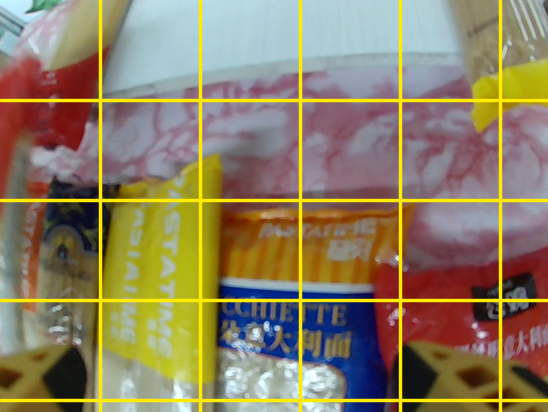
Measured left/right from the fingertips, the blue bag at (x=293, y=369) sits 31 mm right.
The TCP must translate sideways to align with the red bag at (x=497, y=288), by 149 mm right.
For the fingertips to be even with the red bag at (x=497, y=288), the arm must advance 62 mm.
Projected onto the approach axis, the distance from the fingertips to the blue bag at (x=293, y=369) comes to 72 mm.
